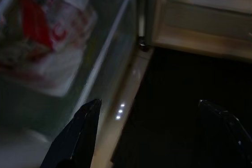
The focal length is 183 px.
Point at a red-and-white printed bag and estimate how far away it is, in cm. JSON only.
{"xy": [36, 37], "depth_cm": 37.0}
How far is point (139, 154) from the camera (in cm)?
68.0
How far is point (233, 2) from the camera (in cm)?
44.6
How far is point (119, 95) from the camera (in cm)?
76.1
